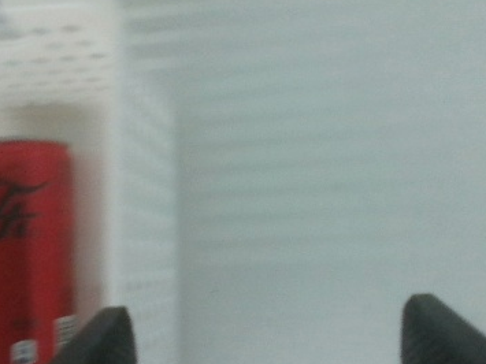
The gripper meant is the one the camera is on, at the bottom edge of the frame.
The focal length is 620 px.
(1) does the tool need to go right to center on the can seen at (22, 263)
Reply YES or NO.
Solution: NO
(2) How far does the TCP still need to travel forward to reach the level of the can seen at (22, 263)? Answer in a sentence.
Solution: The along-axis distance from the fingertips to the can seen at (22, 263) works out to 8.1 inches.
